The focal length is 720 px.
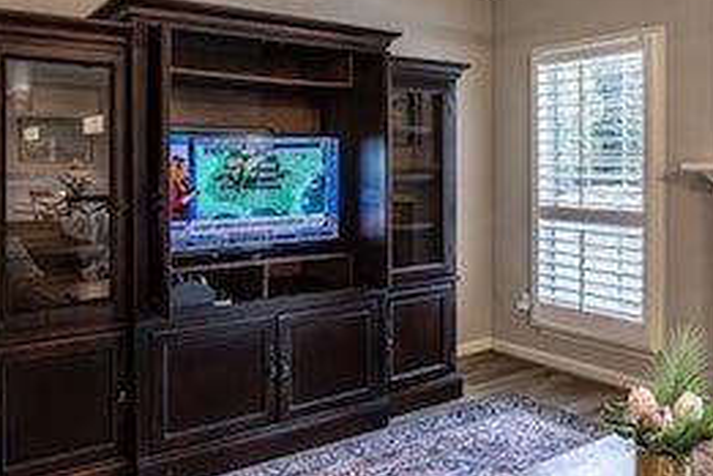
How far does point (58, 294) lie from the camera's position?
2.99 meters

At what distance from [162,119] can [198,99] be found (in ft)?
2.12

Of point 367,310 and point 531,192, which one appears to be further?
point 531,192

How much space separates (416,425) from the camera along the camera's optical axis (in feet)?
12.1

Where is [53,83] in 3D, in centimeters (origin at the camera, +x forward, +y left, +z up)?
(290, 116, 62)

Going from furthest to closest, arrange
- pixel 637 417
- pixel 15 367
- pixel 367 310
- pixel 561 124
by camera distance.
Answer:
1. pixel 561 124
2. pixel 367 310
3. pixel 15 367
4. pixel 637 417

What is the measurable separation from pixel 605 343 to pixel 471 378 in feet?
2.70

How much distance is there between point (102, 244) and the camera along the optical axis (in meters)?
3.05

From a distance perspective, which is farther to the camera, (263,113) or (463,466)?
(263,113)

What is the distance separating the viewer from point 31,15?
107 inches

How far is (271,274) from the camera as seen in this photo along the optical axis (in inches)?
151

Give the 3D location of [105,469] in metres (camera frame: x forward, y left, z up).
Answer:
(3.07, 0.97, -0.89)

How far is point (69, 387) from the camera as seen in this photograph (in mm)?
2992

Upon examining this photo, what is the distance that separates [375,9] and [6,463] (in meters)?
2.97

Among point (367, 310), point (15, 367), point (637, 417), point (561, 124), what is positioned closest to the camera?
point (637, 417)

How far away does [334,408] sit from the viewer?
3.57m

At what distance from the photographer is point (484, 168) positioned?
486 centimetres

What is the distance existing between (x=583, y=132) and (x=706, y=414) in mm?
2736

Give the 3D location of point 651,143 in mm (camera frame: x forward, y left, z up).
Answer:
(3806, -1640, 530)

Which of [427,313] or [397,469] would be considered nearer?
[397,469]

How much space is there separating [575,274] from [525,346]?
0.66 meters

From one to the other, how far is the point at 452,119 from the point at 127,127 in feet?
6.01

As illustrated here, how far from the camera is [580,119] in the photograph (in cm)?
420
